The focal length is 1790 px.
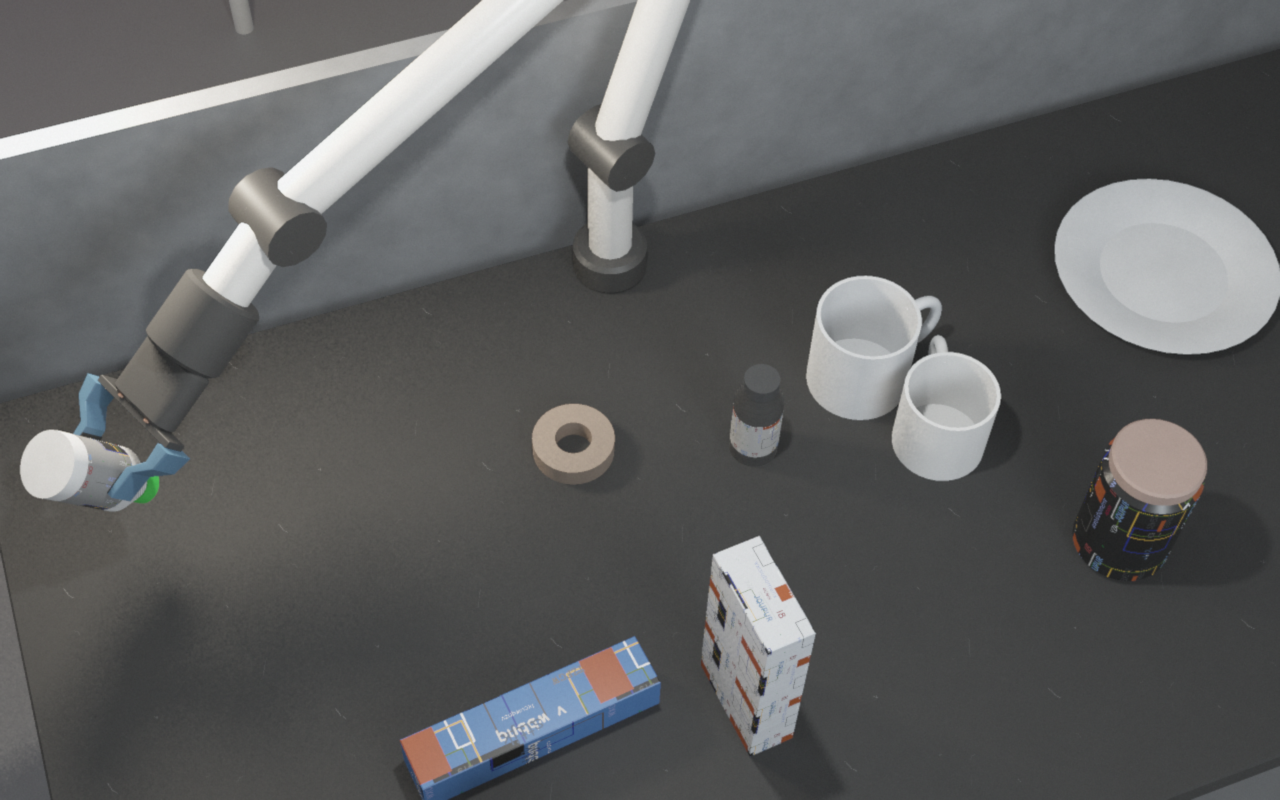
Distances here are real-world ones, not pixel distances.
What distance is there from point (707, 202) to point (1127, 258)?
40.2 centimetres

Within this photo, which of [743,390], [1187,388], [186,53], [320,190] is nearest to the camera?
[320,190]

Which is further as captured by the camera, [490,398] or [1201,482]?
[490,398]

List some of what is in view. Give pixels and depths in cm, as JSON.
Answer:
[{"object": "bottle", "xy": [79, 471], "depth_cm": 132.9}, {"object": "mug", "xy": [865, 331], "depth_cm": 161.6}]

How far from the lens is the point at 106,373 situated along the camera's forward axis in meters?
1.616

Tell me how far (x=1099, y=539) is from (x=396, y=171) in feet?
2.193

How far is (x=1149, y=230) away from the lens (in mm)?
1708

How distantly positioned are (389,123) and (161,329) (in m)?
0.231

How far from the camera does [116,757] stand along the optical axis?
4.545ft

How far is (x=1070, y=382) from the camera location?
5.279 feet

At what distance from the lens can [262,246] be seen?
1.337 m

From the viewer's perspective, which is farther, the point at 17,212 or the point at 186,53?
the point at 186,53

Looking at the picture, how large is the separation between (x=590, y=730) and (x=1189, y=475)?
50.8 cm

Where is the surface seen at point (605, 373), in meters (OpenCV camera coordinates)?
(-0.031, -0.024, 1.603)

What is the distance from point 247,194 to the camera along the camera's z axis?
4.401 feet

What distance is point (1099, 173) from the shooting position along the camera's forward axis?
1.754 meters

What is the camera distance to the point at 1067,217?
5.573ft

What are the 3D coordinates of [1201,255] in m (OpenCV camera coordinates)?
(0.531, -0.137, 1.692)
